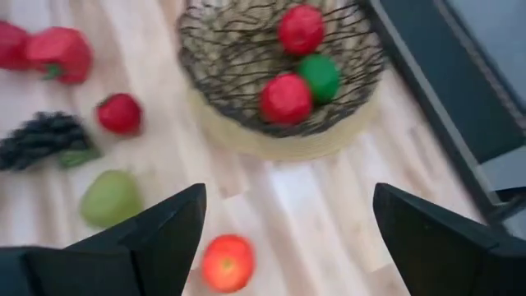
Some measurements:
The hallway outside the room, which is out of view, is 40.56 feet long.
### In order to align with the orange fruit located at (228, 262), should the arm translate left or right?
left

### Tell me the distance between the camera and the orange fruit located at (228, 262). (Unit: cm) A rough figure will do. Spell it out.
thirty-four centimetres

### Tell me whether the hand should shift up or down, as the wrist camera sees it, to point at the orange fruit located at (228, 262).
down

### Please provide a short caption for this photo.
Gripper above a tabletop of colourful produce

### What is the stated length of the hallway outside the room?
40.56 feet

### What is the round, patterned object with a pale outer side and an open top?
A bowl or basket

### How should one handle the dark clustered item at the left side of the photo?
Grip it gently and lift it slowly, so that its small rounded parts are not crushed.

